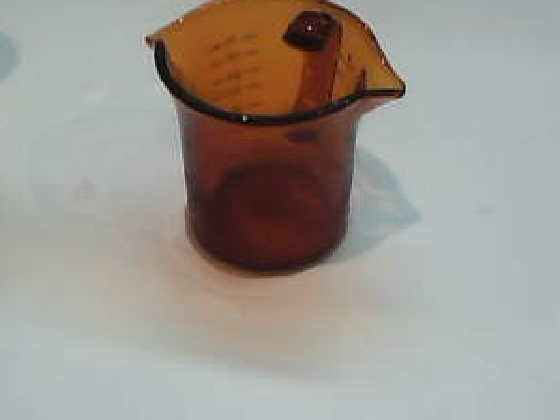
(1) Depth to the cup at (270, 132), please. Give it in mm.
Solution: approximately 213mm
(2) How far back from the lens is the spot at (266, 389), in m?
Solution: approximately 0.223m
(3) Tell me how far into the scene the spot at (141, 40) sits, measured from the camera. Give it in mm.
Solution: approximately 337mm
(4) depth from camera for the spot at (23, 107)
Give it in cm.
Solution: approximately 30.7cm
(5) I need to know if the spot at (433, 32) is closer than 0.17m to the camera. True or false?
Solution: false
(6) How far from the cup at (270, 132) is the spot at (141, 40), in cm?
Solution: approximately 14.3cm
